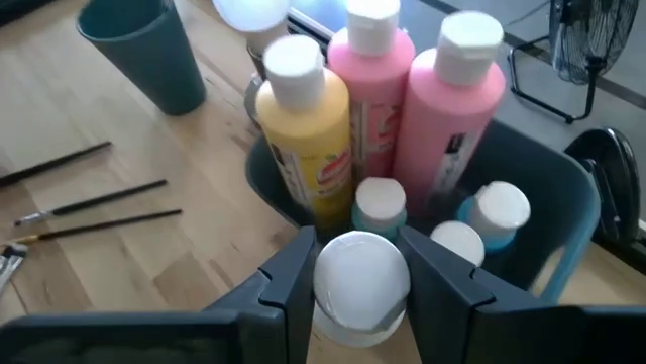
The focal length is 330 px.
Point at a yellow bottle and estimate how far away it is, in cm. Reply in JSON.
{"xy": [301, 101], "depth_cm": 15.6}
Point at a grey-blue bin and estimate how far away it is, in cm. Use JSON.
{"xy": [512, 160], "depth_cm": 23.5}
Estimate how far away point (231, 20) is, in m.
0.238
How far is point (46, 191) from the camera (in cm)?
31.8
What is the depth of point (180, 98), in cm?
33.4
